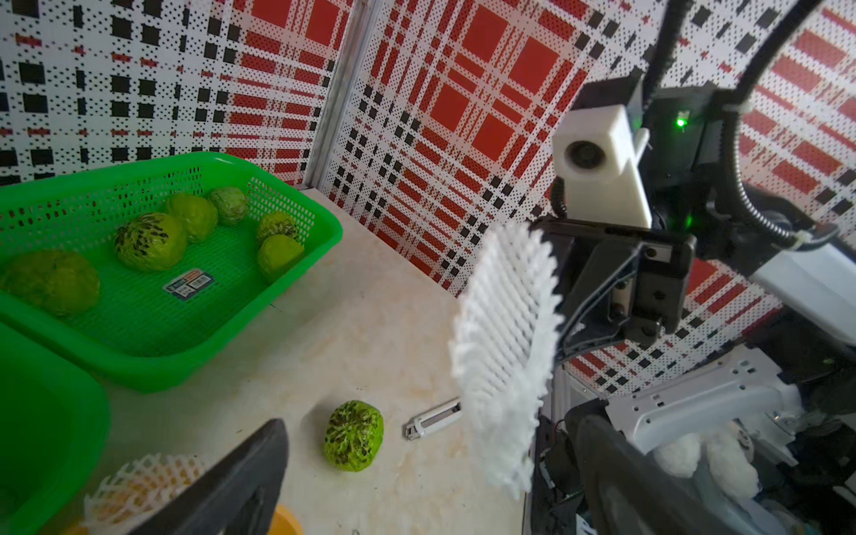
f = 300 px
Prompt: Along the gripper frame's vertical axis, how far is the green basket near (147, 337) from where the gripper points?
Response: 14.2 cm down.

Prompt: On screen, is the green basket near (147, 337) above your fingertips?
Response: Yes.

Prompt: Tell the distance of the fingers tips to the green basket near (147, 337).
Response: 42.3 cm.

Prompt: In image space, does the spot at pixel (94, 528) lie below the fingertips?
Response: Yes.

